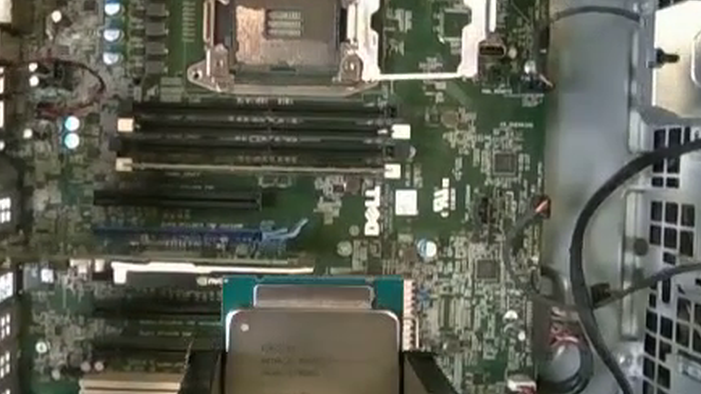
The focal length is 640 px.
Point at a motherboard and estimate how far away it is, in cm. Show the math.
Position in the image: (278, 54)
Edges: (5, 139), (543, 139)
Size in pixels = 543 - 5 = 538 px
True size ≈ 29.2 cm
Depth = focal length × true size / size in pixels = 640 × 29.2 / 538 = 34.7 cm
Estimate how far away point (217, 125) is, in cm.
34.4
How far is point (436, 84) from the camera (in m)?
0.346
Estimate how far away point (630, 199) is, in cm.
36.5
